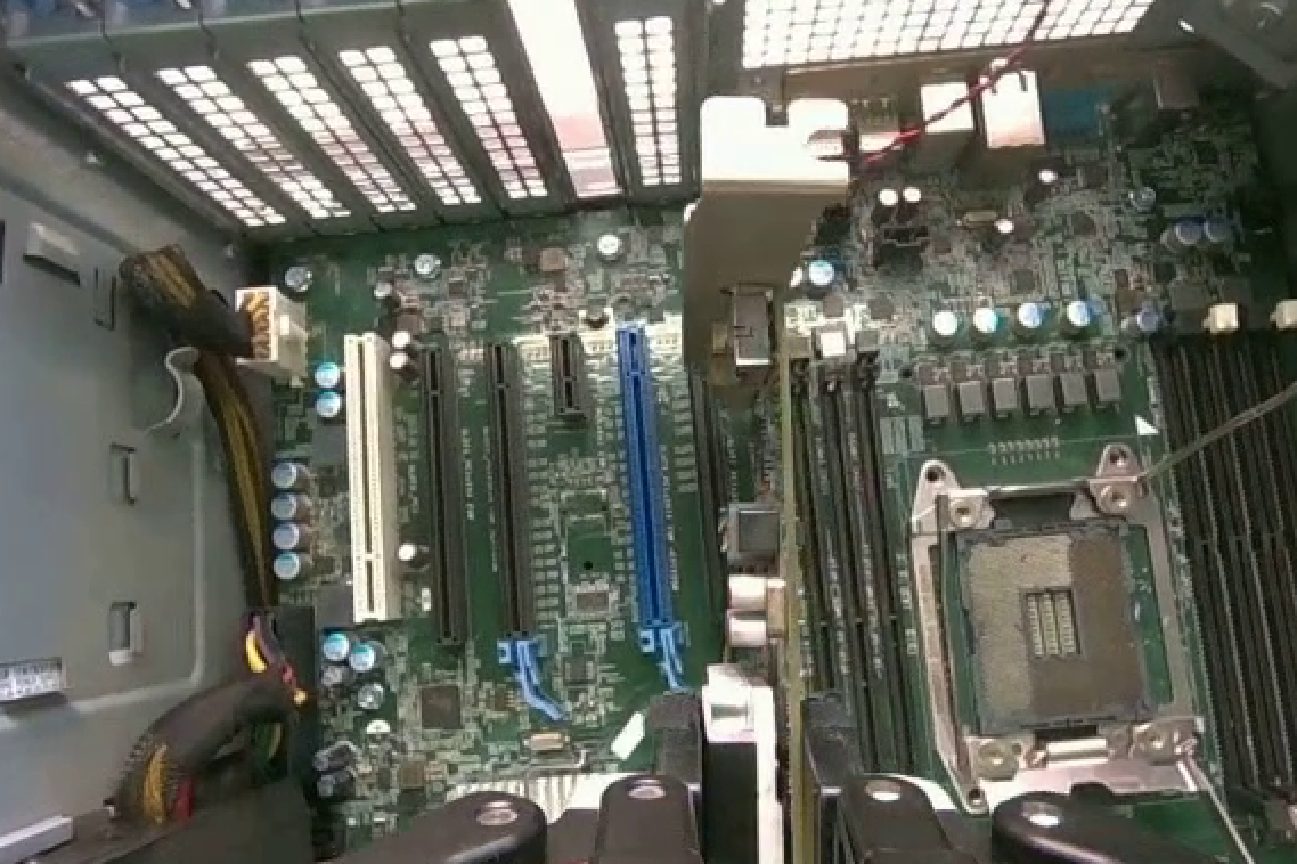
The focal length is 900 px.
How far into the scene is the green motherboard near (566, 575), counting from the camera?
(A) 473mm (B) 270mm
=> (B)
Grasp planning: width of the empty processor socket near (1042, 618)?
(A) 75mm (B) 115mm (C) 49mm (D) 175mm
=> (C)
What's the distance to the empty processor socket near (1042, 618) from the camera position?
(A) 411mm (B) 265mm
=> (B)
